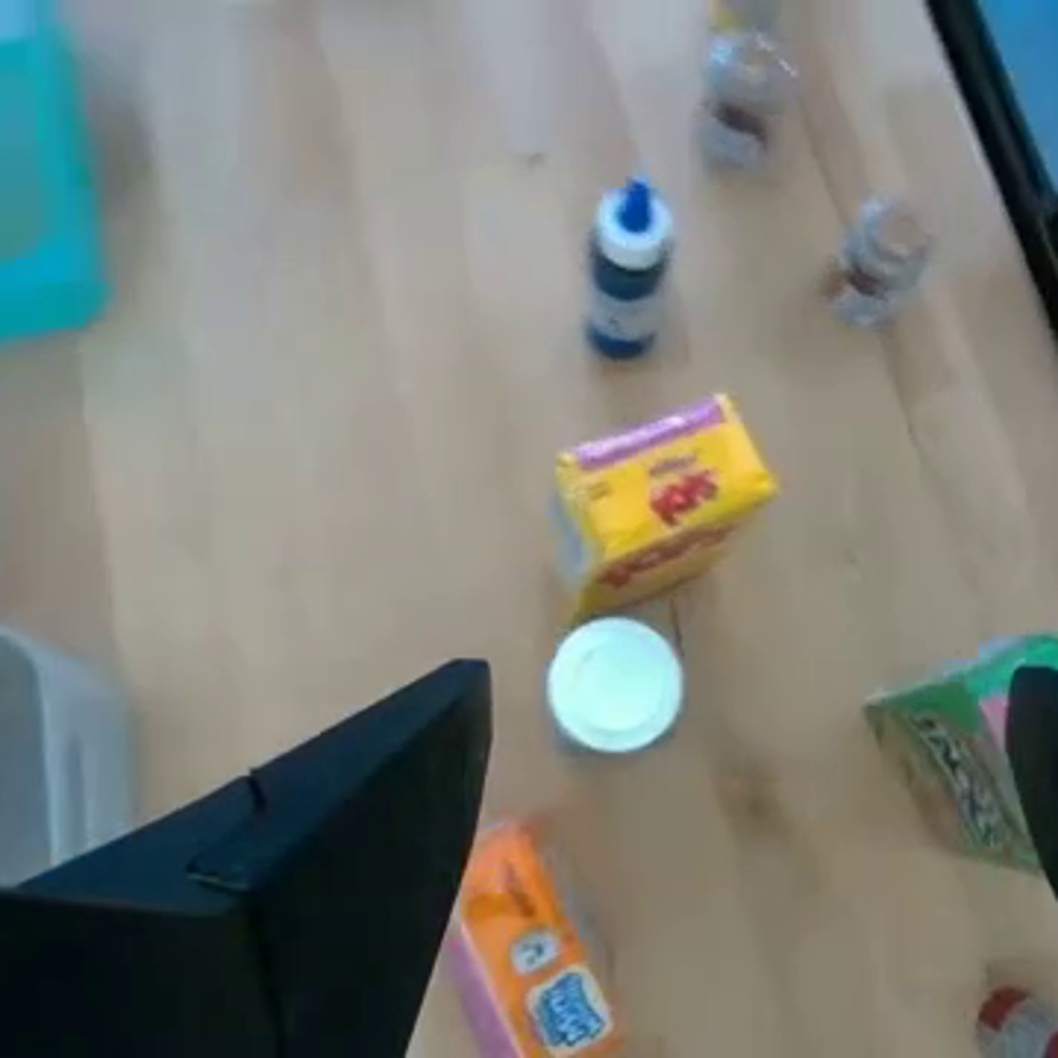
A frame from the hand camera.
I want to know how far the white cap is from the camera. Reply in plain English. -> The range from the camera to the white cap is 0.318 m.
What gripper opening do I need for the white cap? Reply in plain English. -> Edge to edge, the white cap spans 0.045 m.
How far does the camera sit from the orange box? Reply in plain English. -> The scene depth at the orange box is 0.277 m.
